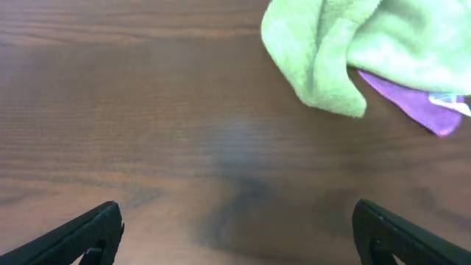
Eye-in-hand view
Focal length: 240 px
Prompt: Which direction, left or right, would you tug the purple cloth at x=438, y=118 to get it farther from the middle of the image?
Response: right

Prompt: Which way should the camera pan to bring the purple cloth at x=438, y=118 to the centre of the view, right or left?
Response: right

